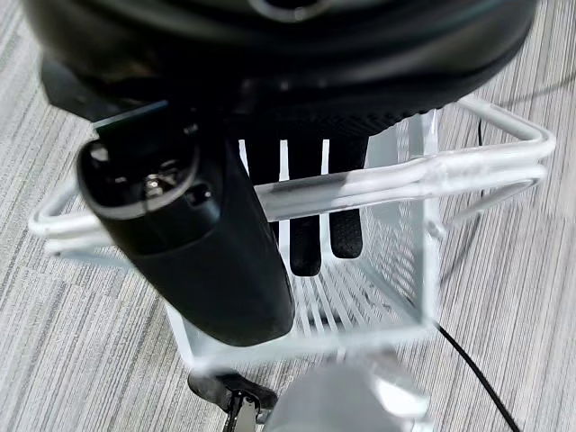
Question: How far back from the lens is pixel 161,373?
Answer: 601 millimetres.

Question: distance camera pixel 233,268
Answer: 68 millimetres.

Question: how far apart pixel 12,211 and pixel 337,184
Answer: 816 millimetres.

Question: Check whether the distance from the camera to pixel 337,184 is below 200 millimetres. (Y/N)
Answer: Y.

Question: depth of pixel 12,211
Answer: 606 millimetres.

Question: Please determine whether pixel 103,406 is closer to the camera than pixel 540,227. (Y/N)
Answer: Y.

Question: Find the depth of pixel 542,67.
Answer: 683 millimetres.

